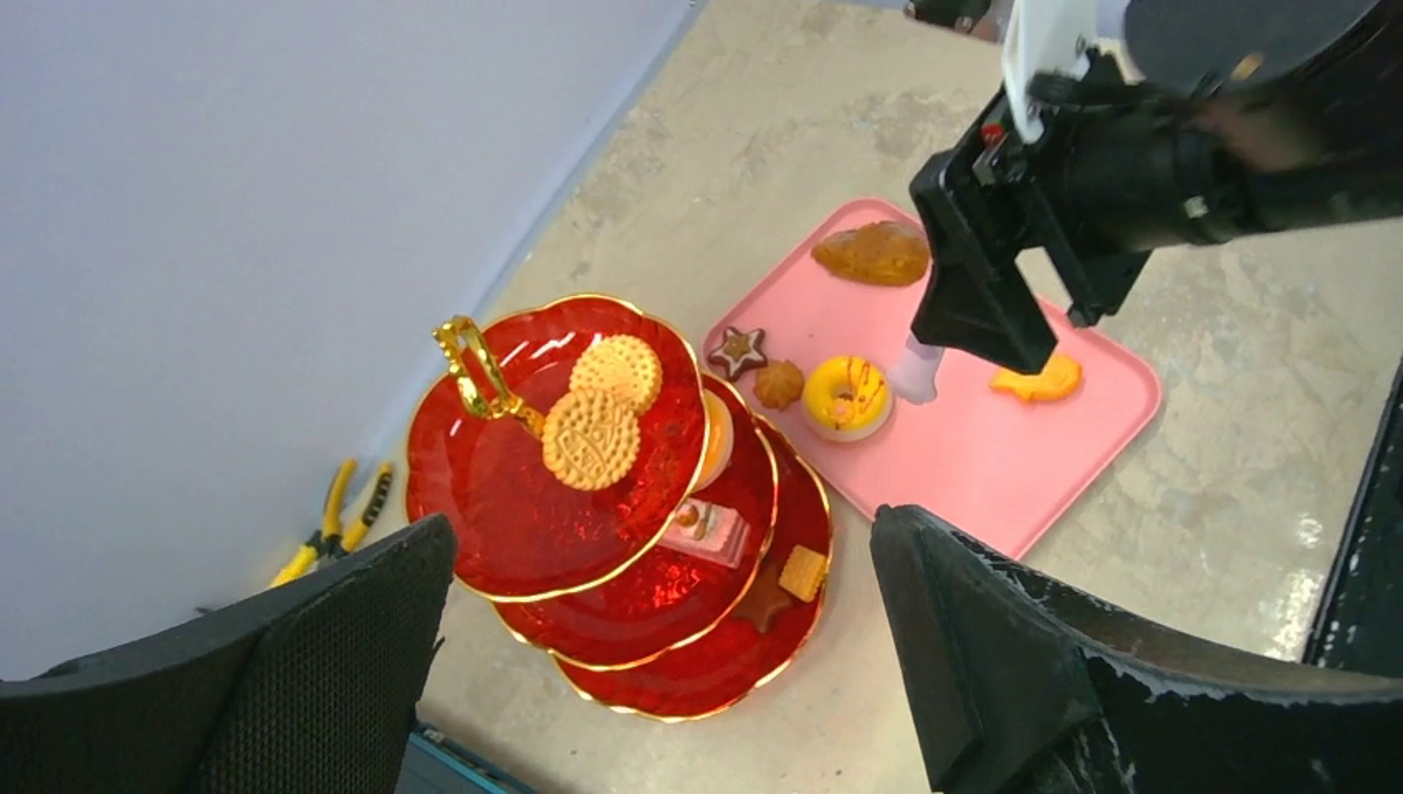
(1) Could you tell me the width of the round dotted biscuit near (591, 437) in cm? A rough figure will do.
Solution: The real-world width of the round dotted biscuit near (591, 437) is close to 5 centimeters.
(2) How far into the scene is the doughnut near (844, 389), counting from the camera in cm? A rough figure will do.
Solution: The image puts the doughnut near (844, 389) at a depth of 56 centimeters.
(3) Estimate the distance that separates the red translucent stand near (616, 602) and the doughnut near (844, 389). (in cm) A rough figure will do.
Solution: From the red translucent stand near (616, 602) to the doughnut near (844, 389) it is 25 centimeters.
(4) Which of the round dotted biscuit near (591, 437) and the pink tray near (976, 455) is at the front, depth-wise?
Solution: Of the round dotted biscuit near (591, 437) and the pink tray near (976, 455), the one in front from the camera's view is the round dotted biscuit.
